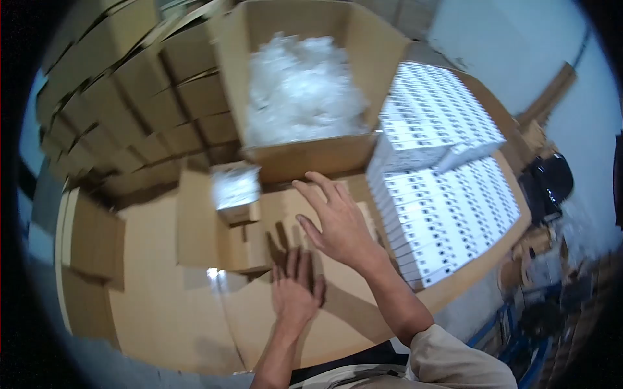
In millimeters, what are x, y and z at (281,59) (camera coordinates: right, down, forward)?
(-98, -278, 384)

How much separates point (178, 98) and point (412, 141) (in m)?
0.476

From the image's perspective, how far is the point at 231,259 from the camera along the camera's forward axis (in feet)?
1.240

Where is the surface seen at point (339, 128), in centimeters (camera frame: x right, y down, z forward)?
(3.1, -11.6, 42.8)

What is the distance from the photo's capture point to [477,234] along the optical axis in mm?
390

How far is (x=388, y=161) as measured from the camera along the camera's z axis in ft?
1.399

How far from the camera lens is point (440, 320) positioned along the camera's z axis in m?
0.963

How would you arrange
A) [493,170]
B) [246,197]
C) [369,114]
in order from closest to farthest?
[246,197] → [369,114] → [493,170]

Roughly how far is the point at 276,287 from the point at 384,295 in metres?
0.220

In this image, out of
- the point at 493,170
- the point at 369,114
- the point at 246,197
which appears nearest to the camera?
the point at 246,197

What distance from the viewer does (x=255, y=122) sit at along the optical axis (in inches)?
14.68

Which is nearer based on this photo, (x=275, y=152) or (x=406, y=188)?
(x=275, y=152)

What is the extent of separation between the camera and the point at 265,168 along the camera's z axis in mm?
421

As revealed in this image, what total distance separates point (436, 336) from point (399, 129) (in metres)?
0.427

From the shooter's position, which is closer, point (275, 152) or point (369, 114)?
point (275, 152)

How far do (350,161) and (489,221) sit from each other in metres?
0.437

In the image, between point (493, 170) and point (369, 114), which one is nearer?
point (369, 114)

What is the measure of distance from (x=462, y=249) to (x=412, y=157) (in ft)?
0.835

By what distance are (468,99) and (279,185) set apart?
0.721 meters

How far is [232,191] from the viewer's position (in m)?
0.363

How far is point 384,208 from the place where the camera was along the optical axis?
0.468 m

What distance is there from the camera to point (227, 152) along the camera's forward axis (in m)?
0.444

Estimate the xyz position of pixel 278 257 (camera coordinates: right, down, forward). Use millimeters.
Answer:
(-98, 163, 396)
